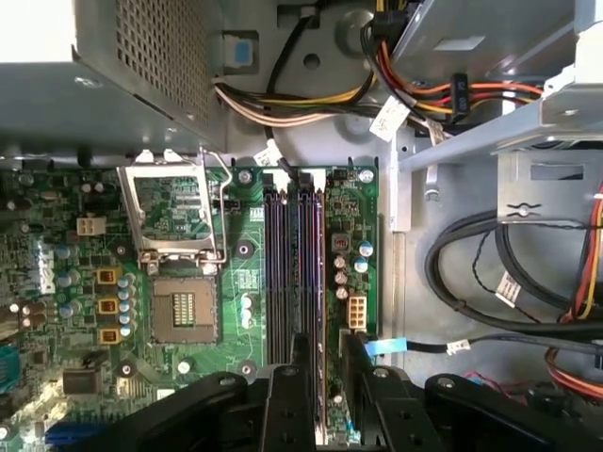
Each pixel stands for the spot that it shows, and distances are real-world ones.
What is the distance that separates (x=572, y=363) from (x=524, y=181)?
14.0 cm

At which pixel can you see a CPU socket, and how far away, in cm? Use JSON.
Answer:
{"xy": [183, 306], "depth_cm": 22.8}

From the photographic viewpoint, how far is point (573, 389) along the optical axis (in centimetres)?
21.5

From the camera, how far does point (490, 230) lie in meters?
0.22

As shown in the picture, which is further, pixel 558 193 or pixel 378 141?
pixel 378 141

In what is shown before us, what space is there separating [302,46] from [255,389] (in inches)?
7.84

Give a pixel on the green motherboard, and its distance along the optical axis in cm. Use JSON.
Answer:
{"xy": [56, 282], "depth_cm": 22.7}

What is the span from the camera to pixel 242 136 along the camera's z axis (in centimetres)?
23.0

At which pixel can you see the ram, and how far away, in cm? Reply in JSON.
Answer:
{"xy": [320, 274], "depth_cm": 21.4}

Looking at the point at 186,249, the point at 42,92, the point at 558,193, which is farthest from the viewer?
the point at 186,249

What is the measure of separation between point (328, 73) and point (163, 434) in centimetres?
20.9

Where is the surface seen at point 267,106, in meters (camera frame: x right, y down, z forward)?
(-0.021, -0.072, 0.218)

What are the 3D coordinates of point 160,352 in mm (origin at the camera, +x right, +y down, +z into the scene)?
(-88, 76, 231)

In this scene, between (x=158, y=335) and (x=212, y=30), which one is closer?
(x=212, y=30)

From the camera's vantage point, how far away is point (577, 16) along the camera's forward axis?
7.6 centimetres

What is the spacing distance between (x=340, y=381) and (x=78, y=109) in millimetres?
191

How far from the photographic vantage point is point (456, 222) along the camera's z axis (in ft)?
0.77

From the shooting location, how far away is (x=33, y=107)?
115 millimetres

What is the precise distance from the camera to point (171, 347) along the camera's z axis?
0.23 m

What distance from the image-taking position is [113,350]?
0.23 meters
